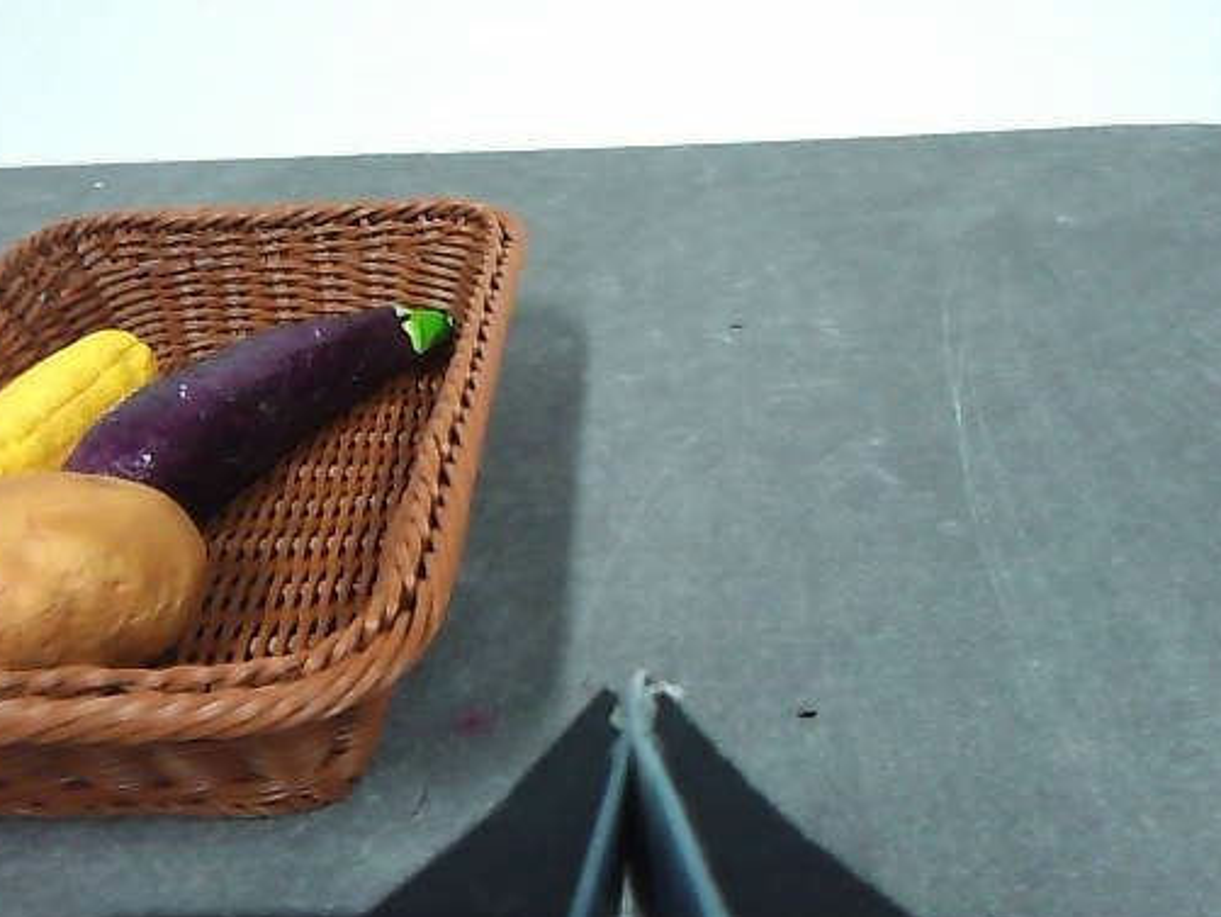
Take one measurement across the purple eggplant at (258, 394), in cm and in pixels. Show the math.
Physical size: about 3.7 cm
Edges: (225, 349), (295, 443)
Apparent size = sqrt((295 - 225)^2 + (443 - 349)^2) = 117 px
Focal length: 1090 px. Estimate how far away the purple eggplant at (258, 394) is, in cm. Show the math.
Distance from the camera = focal length * physical size / apparent size = 1090 * 3.7 / 117 = 34.5 cm
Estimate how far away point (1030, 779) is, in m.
0.274
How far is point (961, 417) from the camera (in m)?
0.422
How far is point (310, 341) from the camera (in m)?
0.380
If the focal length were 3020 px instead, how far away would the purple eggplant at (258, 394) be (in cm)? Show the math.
Distance from the camera = focal length * physical size / apparent size = 3020 * 3.7 / 117 = 95.5 cm
